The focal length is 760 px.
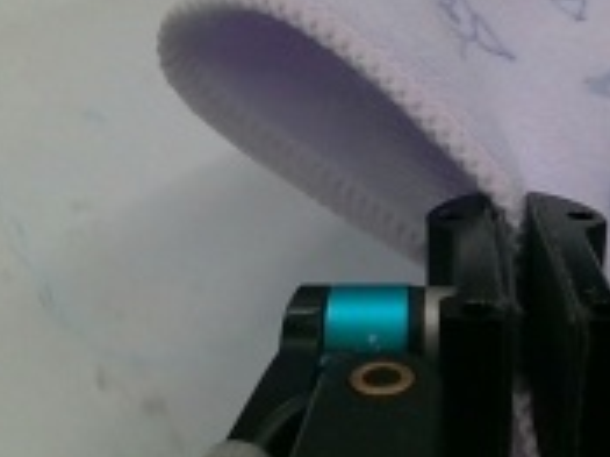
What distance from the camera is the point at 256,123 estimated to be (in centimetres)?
16.9

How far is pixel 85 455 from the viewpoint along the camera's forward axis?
17.9 centimetres

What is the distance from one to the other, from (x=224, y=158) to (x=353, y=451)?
0.568 ft

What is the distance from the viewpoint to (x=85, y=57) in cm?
26.0

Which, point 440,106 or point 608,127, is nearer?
point 440,106

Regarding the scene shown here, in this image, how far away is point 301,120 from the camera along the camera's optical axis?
16.6cm

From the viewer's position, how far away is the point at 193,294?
0.664 feet

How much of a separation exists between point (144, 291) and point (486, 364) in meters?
0.137

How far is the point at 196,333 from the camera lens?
0.641 ft

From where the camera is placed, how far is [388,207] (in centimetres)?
16.7

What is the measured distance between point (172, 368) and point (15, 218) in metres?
0.067

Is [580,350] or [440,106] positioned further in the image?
[440,106]

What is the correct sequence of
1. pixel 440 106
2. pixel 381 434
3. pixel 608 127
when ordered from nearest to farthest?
pixel 381 434, pixel 440 106, pixel 608 127

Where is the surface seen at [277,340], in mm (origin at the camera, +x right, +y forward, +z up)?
(-6, 192, -28)

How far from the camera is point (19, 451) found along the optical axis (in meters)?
0.181

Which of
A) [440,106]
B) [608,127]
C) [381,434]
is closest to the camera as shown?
[381,434]

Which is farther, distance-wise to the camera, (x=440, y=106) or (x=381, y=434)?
(x=440, y=106)

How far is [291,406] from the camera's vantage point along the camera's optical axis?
0.079m

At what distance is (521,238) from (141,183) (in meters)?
0.140

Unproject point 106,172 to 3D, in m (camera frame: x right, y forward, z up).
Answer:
(-0.055, 0.230, 0.016)

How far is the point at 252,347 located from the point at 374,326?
0.359ft

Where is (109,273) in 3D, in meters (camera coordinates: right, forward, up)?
(-0.049, 0.208, -0.012)

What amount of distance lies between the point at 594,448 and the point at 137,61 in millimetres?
213
